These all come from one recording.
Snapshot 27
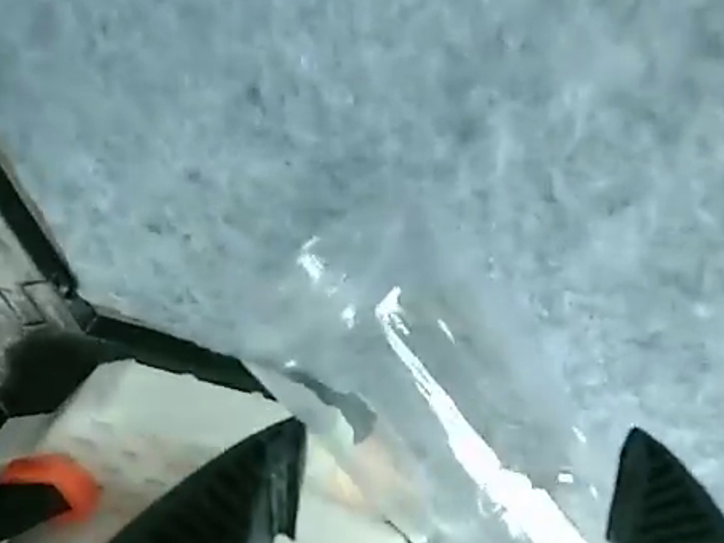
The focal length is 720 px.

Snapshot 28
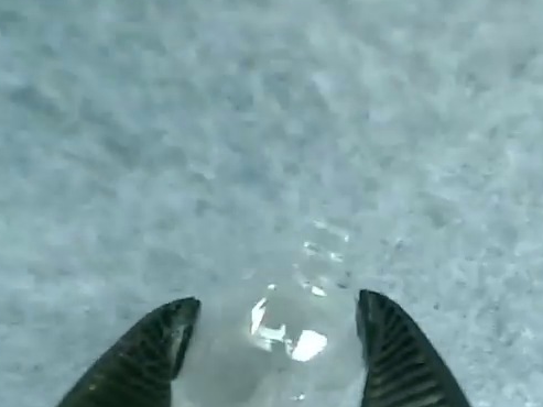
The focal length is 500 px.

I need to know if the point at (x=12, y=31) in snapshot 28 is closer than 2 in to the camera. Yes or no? no
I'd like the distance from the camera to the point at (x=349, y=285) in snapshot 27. 5.6 in, roughly.
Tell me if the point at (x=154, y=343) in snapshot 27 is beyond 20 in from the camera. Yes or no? no
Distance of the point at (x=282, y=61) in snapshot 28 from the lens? 4.6 in from the camera.
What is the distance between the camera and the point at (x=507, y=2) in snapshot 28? I'd say 4.6 in.
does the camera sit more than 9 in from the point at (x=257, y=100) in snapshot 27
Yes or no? no
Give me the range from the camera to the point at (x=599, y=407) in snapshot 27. Roughly 5.9 in from the viewpoint.
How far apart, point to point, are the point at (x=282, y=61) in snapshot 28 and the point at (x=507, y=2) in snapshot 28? That's roughly 2.1 in.
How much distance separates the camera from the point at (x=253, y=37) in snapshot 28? 4.6 in.
